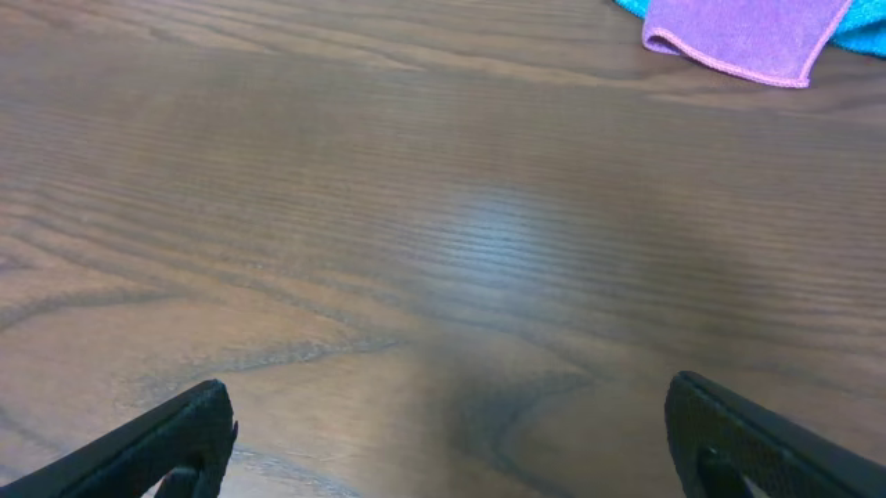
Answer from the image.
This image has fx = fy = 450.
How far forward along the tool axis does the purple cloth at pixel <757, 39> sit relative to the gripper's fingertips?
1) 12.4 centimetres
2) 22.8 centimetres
2
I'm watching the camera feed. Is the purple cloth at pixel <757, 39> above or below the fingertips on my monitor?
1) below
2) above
2
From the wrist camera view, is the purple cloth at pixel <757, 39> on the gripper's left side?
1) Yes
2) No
2
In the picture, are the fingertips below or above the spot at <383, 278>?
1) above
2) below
2
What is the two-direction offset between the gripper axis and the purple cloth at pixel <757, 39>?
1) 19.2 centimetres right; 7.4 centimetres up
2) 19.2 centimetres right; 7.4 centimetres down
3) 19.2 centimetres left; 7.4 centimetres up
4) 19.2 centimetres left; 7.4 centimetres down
1
